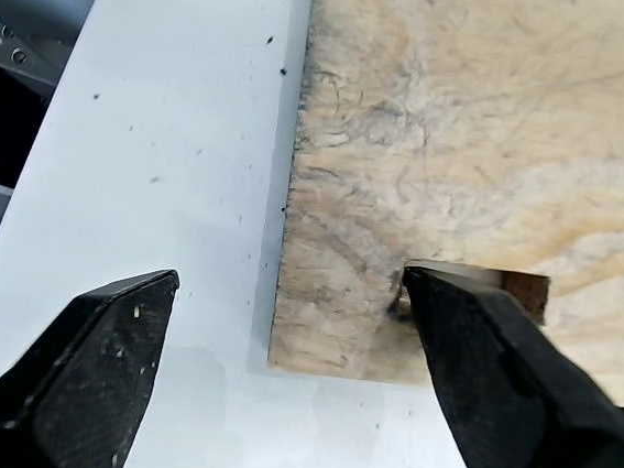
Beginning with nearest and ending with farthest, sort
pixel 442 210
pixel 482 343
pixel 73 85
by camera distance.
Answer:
pixel 482 343, pixel 442 210, pixel 73 85

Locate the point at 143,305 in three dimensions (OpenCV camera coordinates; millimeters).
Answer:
(-40, 17, 76)

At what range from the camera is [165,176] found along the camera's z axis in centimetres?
12.4

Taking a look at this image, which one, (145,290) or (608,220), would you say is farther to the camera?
(608,220)

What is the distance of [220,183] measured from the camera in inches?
4.89

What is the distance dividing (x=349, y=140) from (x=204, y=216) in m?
0.058

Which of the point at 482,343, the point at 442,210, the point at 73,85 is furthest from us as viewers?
the point at 73,85

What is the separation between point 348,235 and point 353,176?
0.057 feet

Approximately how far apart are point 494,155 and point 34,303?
16.2cm

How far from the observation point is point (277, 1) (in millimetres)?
135

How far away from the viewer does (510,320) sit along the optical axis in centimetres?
6.4

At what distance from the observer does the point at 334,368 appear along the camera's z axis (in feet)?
0.325

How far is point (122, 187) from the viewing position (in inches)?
4.84

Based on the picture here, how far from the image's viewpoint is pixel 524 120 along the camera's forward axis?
0.109m

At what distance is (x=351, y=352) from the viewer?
100 mm

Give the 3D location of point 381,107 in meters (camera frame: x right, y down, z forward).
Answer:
(0.020, -0.038, 0.105)

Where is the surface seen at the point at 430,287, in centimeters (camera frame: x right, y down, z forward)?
(2.9, 1.3, 8.3)

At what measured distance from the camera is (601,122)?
0.357ft

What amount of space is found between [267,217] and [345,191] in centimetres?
3.3

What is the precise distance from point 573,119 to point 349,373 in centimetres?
10.3

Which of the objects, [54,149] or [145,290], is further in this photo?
[54,149]

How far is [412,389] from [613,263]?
0.234 ft
